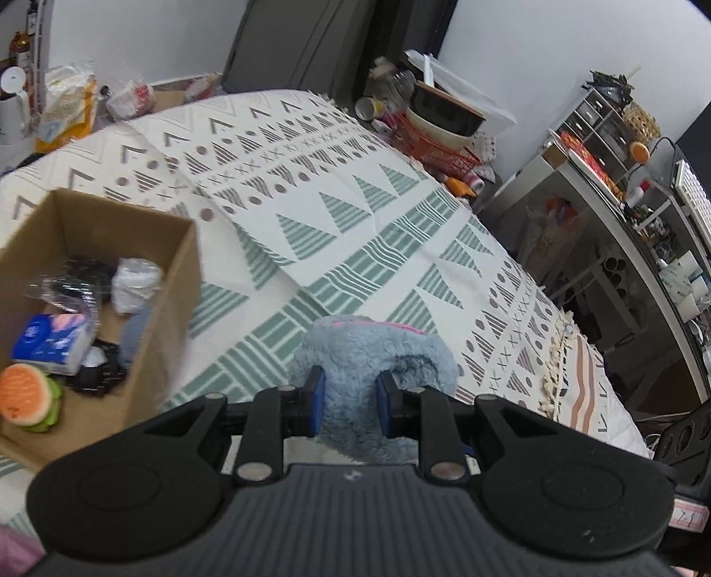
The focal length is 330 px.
Tell me how far it is between the surface at <277, 278> and the bed at <400, 231>. In cm, please. 21.9 centimeters
How far away from the viewer does the open cardboard box at <173, 284> sit? In cm, please. 19.5 centimeters
Give me the range from the camera to the bed at <400, 231>. In cm, please. 47.8 centimeters
For the surface at <149, 50> and the surface at <530, 523>, whose distance to the camera is larger? the surface at <149, 50>
Is the surface at <239, 292> further back in the scene than the surface at <361, 335>? yes
Nearer to camera: the surface at <481, 233>, or the surface at <277, 278>? the surface at <277, 278>
Report the depth value at the surface at <69, 245>. In cm, please. 23.0 centimeters
Distance from the surface at <530, 523> to the open cardboard box at <173, 284>? In cm, please. 21.9 centimeters
